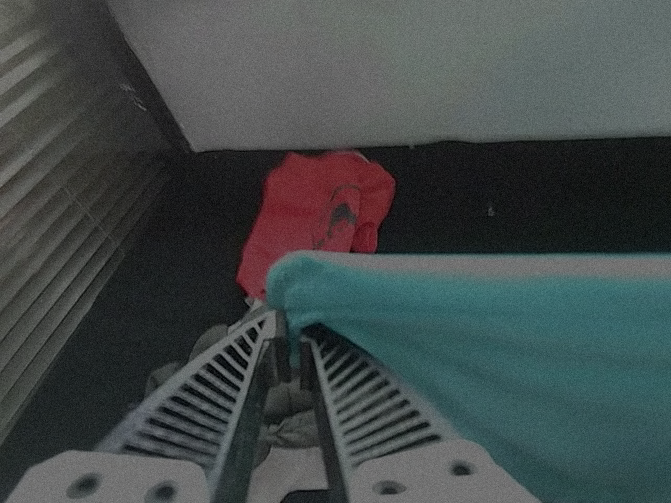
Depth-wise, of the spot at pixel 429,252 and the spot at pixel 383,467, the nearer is the spot at pixel 383,467.
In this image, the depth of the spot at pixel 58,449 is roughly 46.5 cm.
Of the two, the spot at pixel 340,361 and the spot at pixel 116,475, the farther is the spot at pixel 340,361.
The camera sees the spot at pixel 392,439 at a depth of 8.2 cm.
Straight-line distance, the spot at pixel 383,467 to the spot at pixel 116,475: 3.9 cm.
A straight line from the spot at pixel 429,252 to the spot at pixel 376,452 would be 47.0 cm long.
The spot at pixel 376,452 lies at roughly 7.9 cm from the camera.
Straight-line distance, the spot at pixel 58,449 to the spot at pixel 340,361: 47.8 cm.
